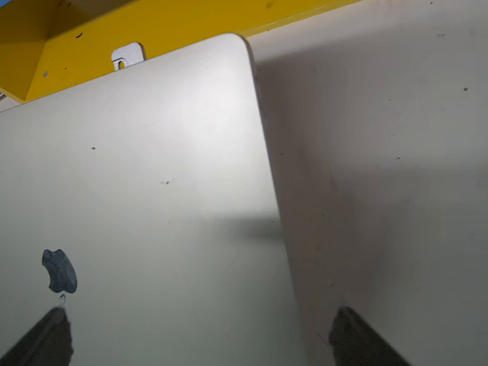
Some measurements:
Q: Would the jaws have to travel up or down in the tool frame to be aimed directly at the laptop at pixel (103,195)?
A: down
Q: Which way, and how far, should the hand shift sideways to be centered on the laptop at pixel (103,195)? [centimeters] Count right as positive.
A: -5.7
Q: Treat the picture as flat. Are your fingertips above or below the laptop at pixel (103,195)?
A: below
